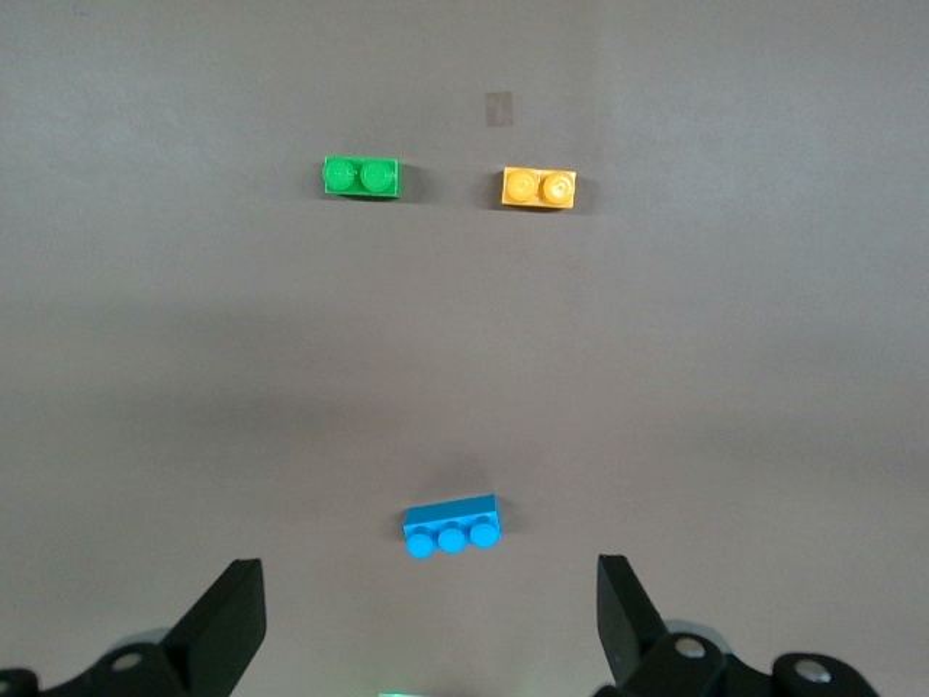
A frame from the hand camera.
What does the arm have to do, in the gripper's frame, to bring its fingertips to the green brick (millimeters)? A rough figure will do.
Answer: 89 mm left, 185 mm up, 321 mm forward
Is the block seen at 446,526 less than 200 mm from the gripper's fingertips? Return a boolean.
Answer: false
